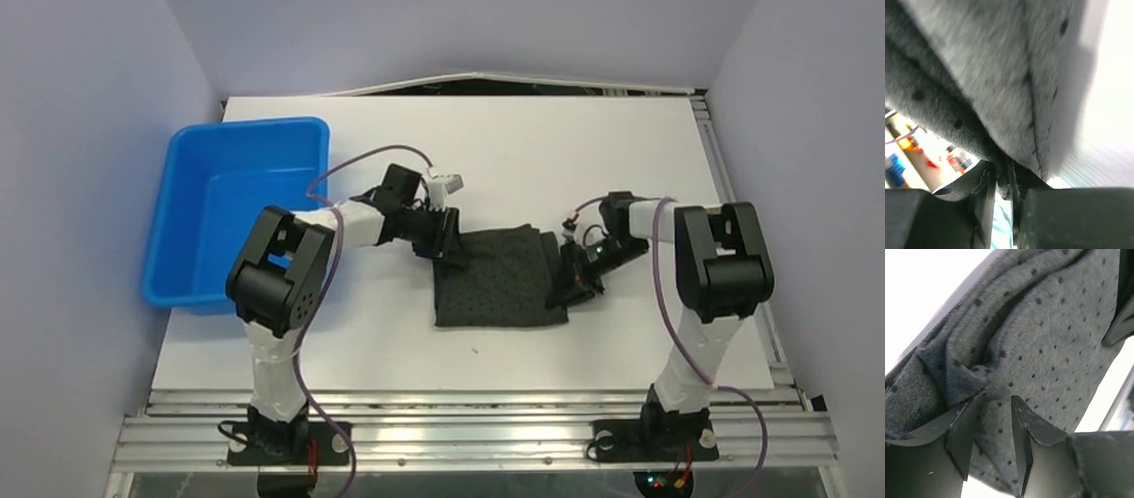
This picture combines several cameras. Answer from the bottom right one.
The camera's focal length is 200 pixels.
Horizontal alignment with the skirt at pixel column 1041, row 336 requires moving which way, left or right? right
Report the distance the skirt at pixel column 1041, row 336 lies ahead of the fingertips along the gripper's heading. 0.04m
